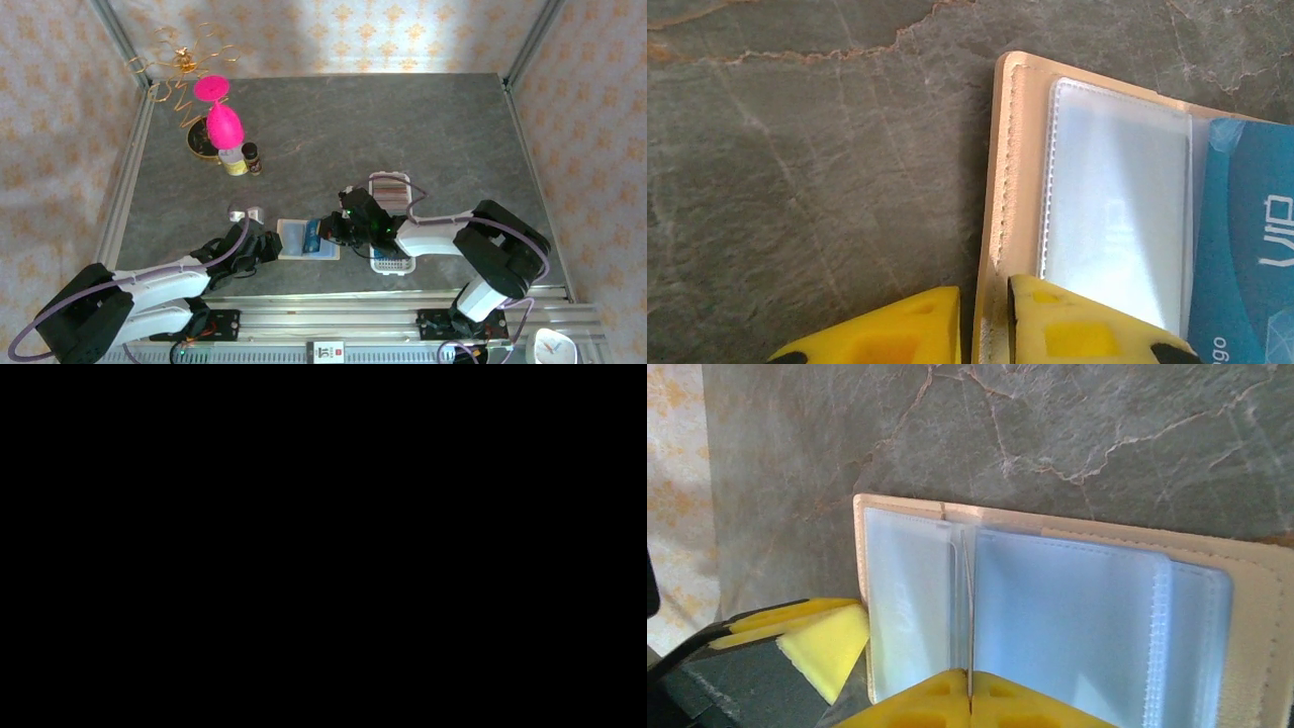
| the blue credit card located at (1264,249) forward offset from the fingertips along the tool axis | 24 mm. |
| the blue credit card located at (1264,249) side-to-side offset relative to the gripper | Right: 77 mm. |
